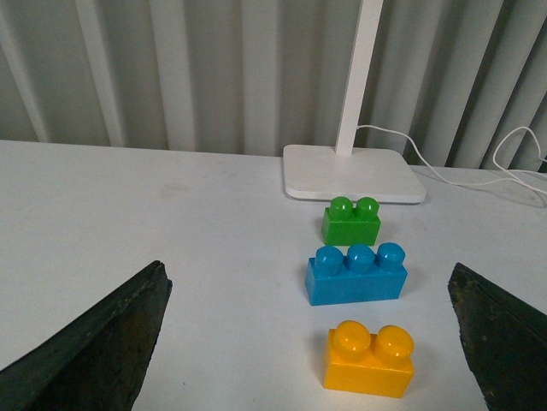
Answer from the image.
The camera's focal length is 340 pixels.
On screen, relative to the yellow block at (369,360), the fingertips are higher.
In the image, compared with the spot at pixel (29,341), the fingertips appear higher.
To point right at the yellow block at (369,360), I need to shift 0.06 meters to the right and 0.16 meters down.
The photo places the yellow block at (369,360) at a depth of 0.26 meters.
